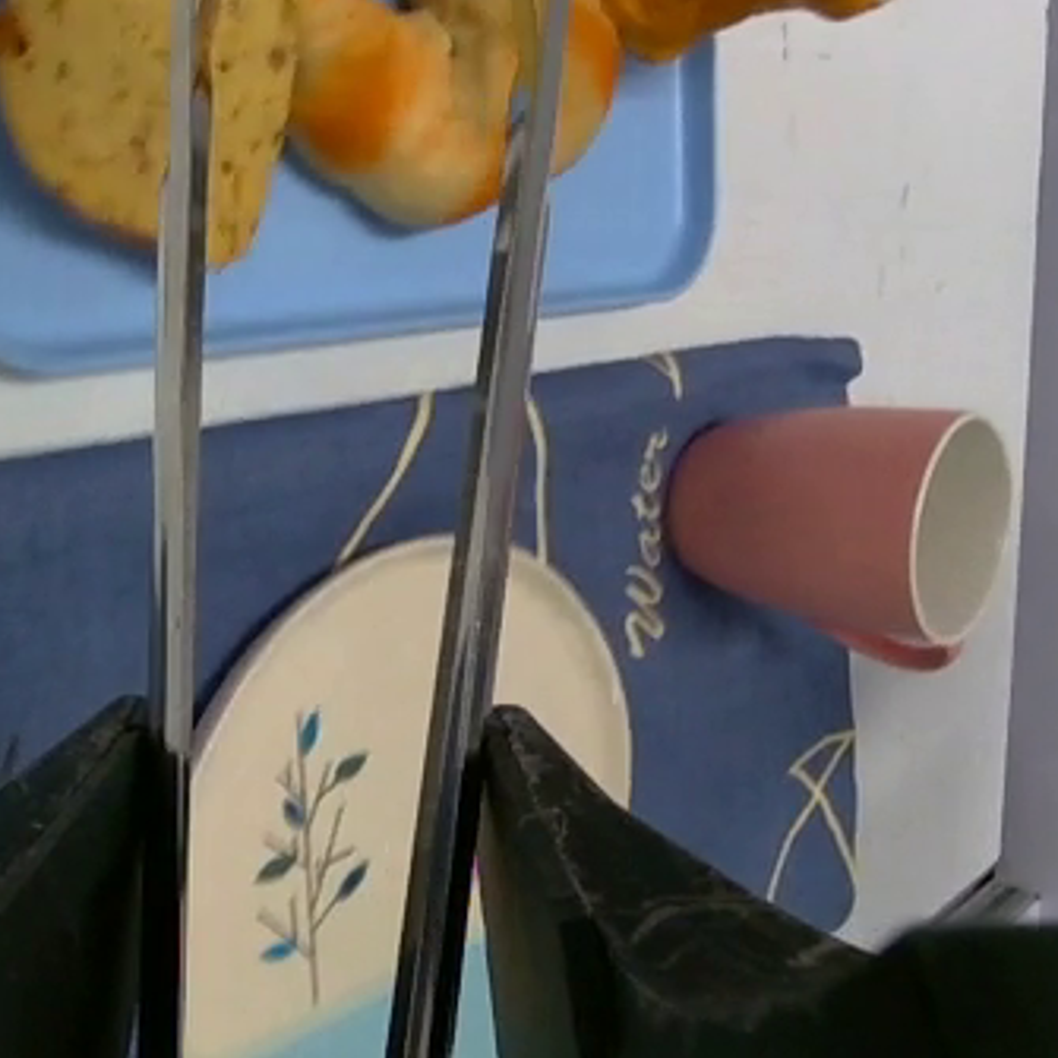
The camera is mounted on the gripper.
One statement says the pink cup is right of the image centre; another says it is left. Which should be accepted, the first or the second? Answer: The first.
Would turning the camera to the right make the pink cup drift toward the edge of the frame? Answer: No.
